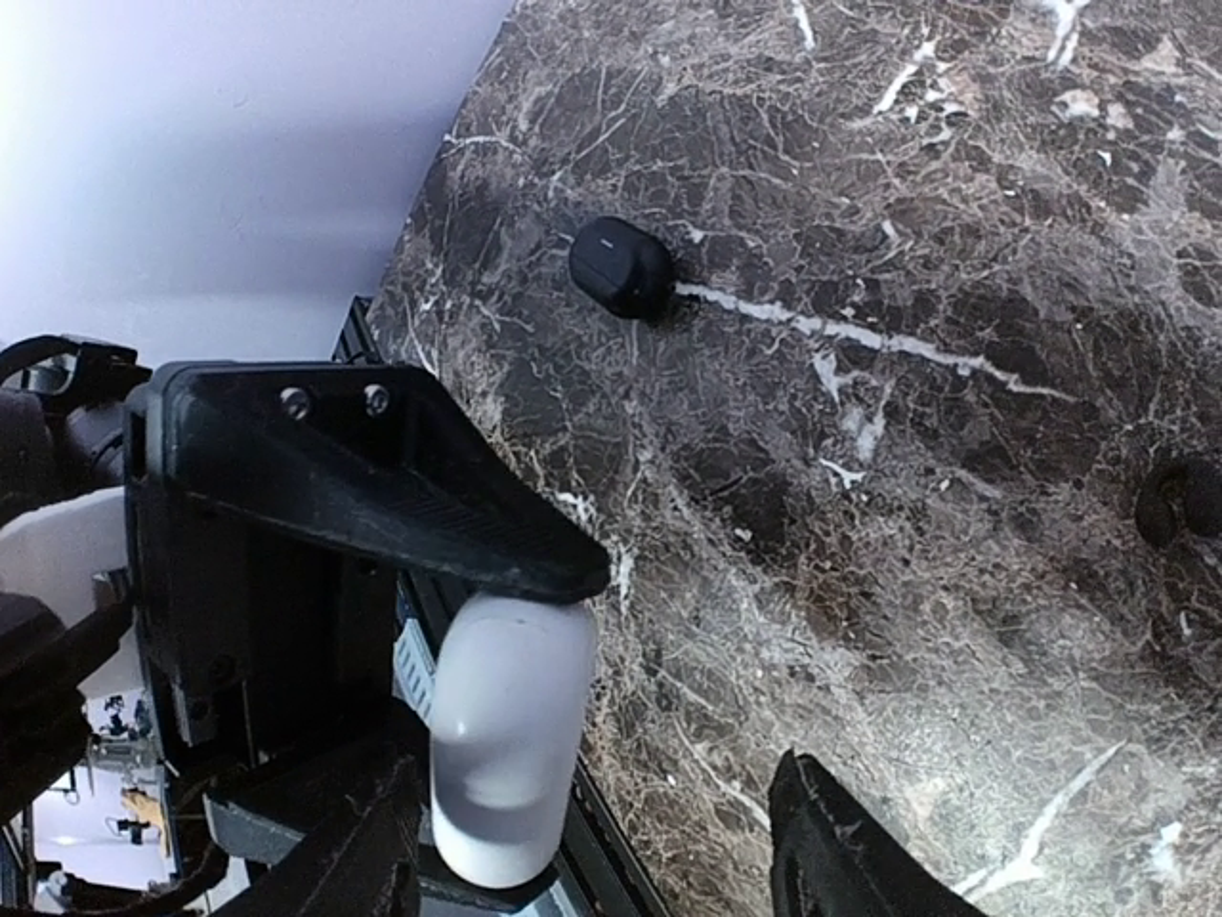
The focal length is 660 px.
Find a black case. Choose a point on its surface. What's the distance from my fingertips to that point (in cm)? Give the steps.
Where the fingertips would meet: pixel (595, 792), depth ~ 9.4 cm
Black case: pixel (621, 262), depth ~ 27.8 cm
Ahead = object depth - fingertip depth = 27.8 - 9.4 = 18.4 cm
Right of the fingertips ~ 1.2 cm
Down from the fingertips ~ -13.8 cm
Straight-line distance = sqrt(ahead**2 + right**2 + down**2) = sqrt(18.4**2 + 1.2**2 + (-13.8)**2) = 23.0 cm
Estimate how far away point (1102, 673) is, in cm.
13.3
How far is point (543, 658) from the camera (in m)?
0.093
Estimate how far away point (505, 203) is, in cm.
41.7
